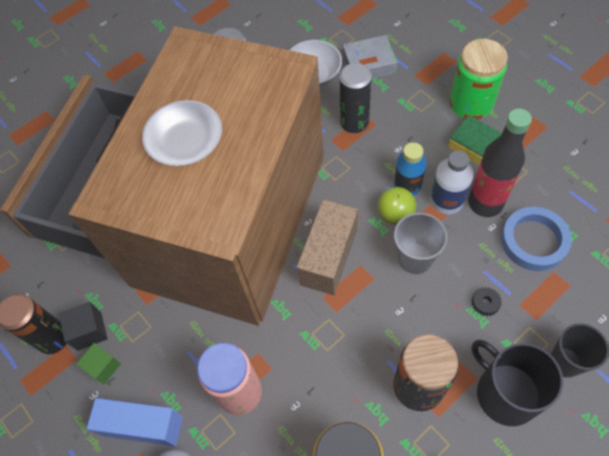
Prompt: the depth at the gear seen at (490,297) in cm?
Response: 94.7 centimetres

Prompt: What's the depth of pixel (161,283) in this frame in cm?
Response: 92.8 centimetres

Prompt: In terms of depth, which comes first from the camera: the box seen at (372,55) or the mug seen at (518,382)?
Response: the mug

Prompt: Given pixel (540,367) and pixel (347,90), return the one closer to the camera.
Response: pixel (540,367)

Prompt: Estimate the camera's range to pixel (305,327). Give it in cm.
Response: 95.7 centimetres

